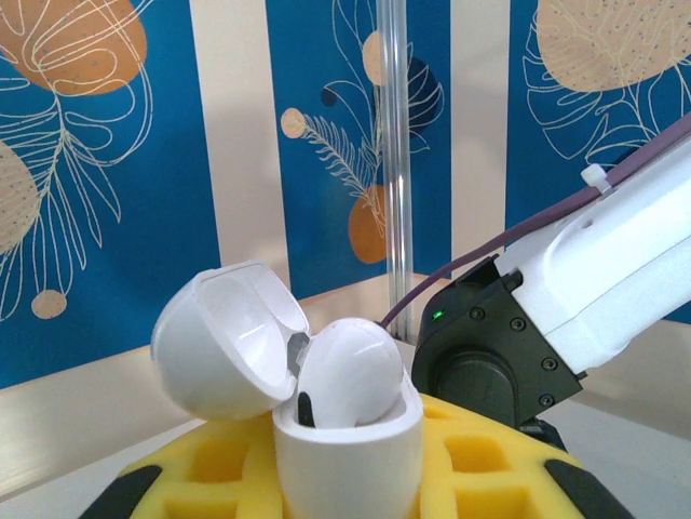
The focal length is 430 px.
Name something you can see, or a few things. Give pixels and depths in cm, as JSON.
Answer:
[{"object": "white charging case", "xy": [348, 460], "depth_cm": 4.9}]

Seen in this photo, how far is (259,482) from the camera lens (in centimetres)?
5.7

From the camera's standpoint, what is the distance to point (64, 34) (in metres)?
0.496

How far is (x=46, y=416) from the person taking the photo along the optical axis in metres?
0.529

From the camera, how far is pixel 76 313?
0.539m

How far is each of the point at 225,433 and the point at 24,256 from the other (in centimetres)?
56.1

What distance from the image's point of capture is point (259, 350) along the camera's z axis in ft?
0.211

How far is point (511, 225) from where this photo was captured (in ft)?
2.425

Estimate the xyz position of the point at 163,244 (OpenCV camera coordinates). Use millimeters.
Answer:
(-260, -20, 603)

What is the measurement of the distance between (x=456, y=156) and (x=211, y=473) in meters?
0.796

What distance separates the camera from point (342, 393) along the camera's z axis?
6.1 cm

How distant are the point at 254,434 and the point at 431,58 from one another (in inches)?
33.51

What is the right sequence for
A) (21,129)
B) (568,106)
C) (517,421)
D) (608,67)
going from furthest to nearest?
(568,106) > (608,67) > (21,129) > (517,421)

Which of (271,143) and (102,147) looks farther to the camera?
(271,143)

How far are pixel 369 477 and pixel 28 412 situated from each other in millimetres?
630

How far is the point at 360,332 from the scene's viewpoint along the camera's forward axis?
0.067m

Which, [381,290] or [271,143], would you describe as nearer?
[271,143]

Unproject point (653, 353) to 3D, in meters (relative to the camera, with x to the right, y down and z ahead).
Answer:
(0.445, 0.136, 0.608)
